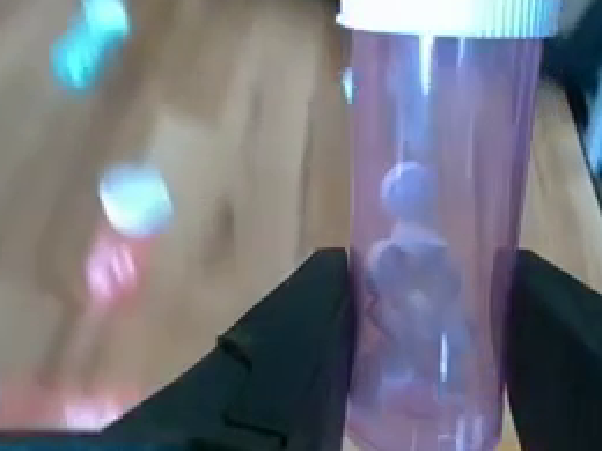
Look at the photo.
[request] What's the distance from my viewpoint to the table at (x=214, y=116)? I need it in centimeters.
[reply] 45.8 centimeters.
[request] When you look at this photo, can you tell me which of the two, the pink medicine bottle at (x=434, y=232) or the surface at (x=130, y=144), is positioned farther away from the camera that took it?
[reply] The surface at (x=130, y=144).
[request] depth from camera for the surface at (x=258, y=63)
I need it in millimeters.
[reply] 512 millimeters.
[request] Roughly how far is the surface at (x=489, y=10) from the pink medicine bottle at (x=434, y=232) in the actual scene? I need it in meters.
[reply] 0.028 meters.
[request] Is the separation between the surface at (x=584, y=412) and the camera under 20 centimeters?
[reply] Yes.
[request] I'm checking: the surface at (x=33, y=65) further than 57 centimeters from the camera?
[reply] No.
